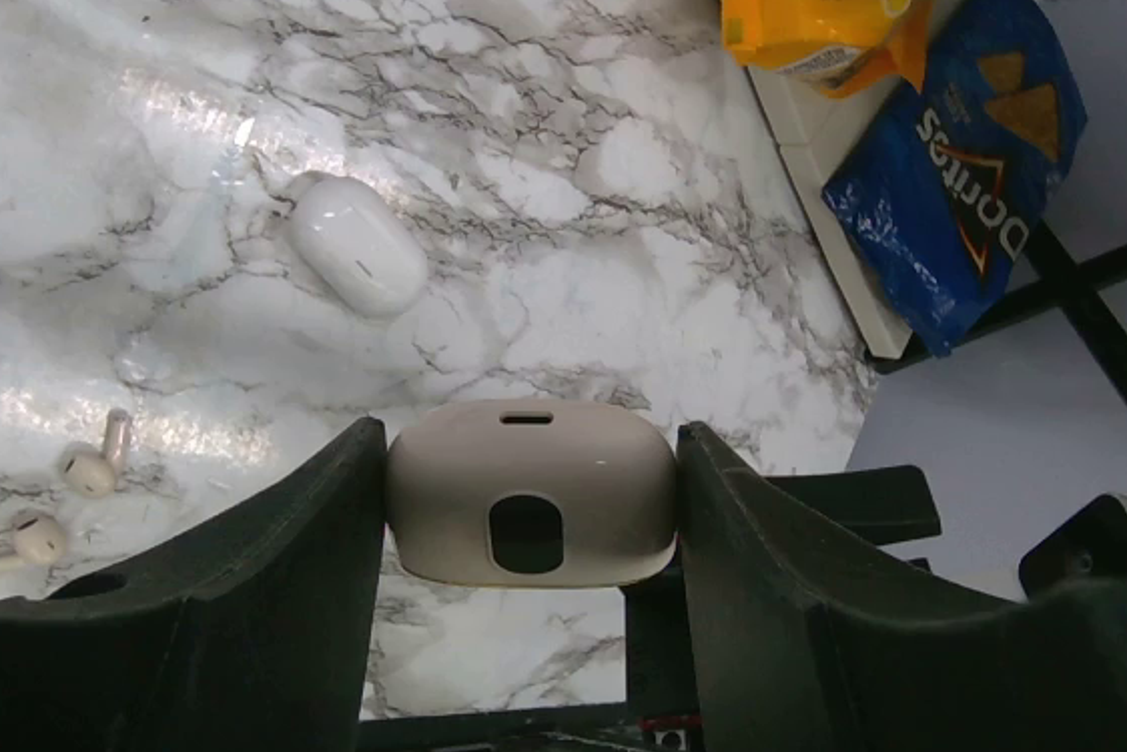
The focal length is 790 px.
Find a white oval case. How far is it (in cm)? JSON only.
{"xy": [353, 243], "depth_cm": 31.5}
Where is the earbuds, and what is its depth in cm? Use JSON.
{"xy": [93, 462], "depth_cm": 28.5}
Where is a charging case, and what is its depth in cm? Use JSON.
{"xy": [528, 496], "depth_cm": 13.1}
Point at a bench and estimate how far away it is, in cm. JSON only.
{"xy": [165, 31], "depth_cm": 27.3}
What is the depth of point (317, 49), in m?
0.309
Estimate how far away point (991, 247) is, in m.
0.571
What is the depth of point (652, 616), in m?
0.248
